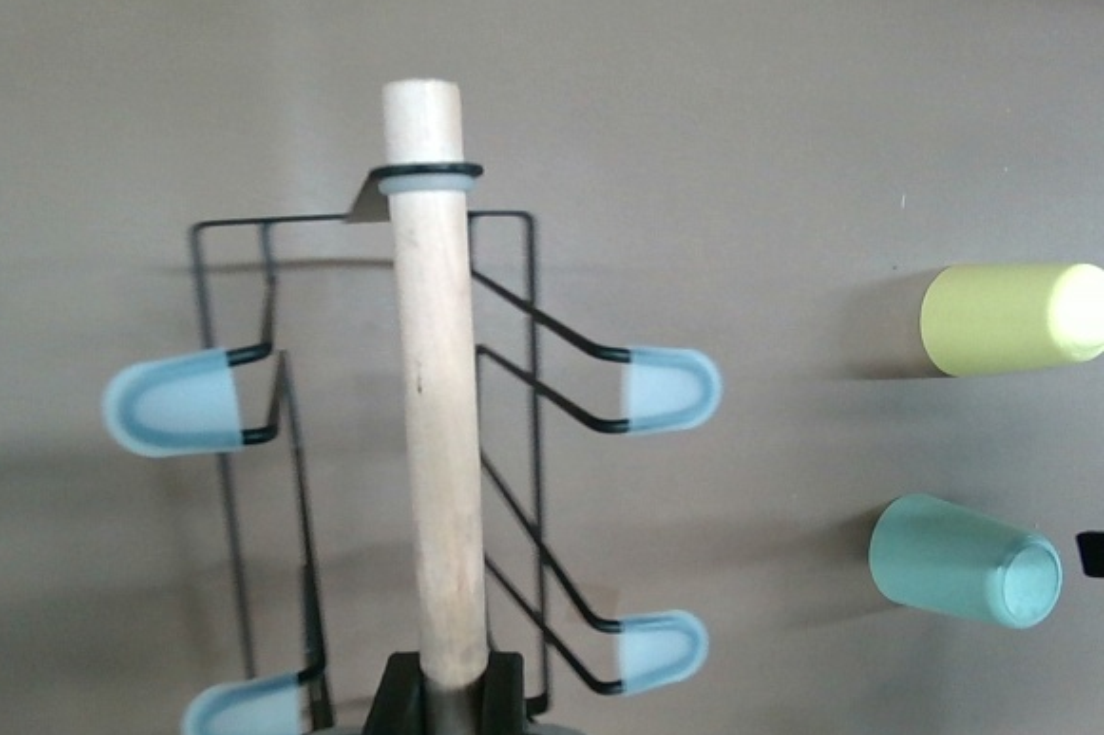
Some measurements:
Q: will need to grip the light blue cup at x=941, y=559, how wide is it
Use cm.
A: About 6.3 cm.
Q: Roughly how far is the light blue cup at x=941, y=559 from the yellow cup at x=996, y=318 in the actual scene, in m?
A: About 0.148 m.
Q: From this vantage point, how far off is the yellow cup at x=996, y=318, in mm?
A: About 436 mm.
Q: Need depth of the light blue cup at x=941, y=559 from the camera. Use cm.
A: About 43.9 cm.
